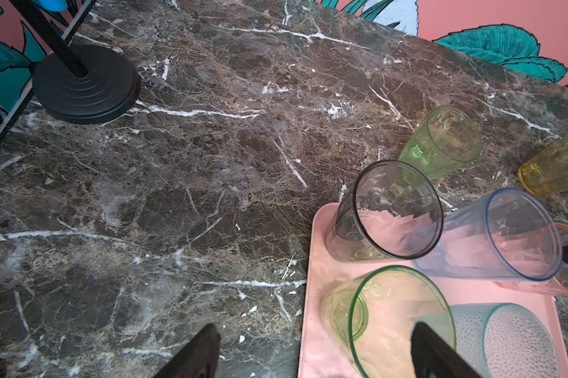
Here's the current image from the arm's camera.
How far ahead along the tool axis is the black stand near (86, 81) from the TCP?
~27.8 cm
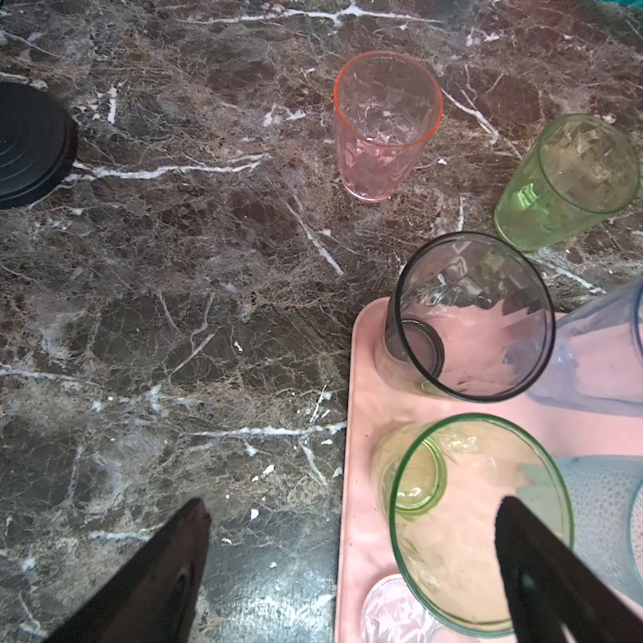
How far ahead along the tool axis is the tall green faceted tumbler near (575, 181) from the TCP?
~26.8 cm
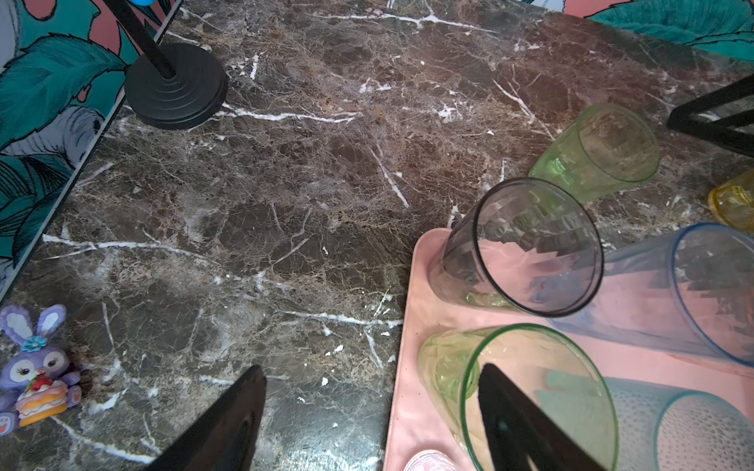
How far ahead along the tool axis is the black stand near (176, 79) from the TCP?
~30.0 cm
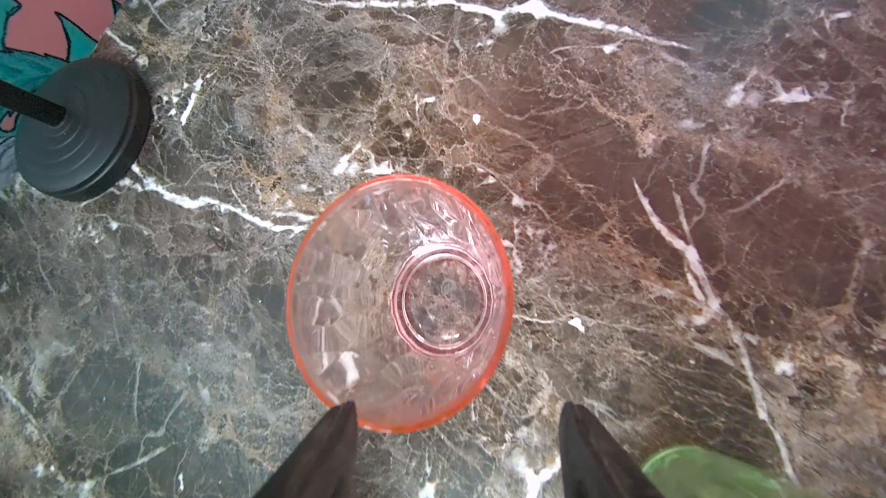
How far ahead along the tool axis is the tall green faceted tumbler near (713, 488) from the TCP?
~3.1 cm
